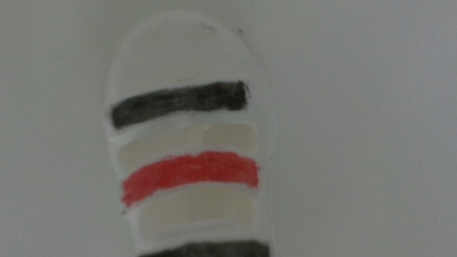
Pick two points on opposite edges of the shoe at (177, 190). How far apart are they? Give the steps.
Physical size ~ 5.3 cm
Edges: (122, 195), (269, 184)
Size in the image = sqrt((269 - 122)**2 + (195 - 184)**2) = 147 px
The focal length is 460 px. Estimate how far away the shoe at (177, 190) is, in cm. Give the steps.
Depth = focal length * physical size / size in the image = 460 * 5.3 / 147 = 16.6 cm
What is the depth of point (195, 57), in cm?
15.7
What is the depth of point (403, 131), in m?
0.159
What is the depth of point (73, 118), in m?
0.165
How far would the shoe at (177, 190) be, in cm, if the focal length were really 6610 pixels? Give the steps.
Depth = focal length * physical size / size in the image = 6610 * 5.3 / 147 = 238.3 cm
